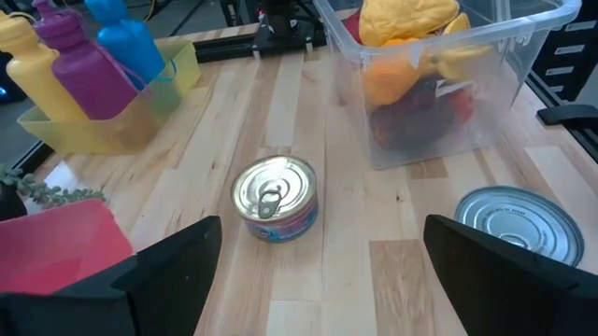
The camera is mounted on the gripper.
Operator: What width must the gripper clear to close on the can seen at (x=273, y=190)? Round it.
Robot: Somewhere near 8 cm.
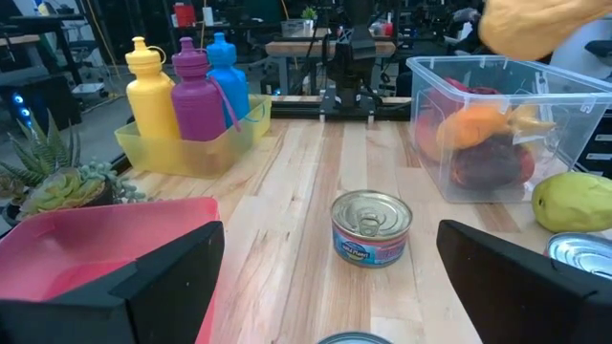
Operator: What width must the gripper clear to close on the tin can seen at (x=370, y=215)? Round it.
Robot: Somewhere near 8 cm.
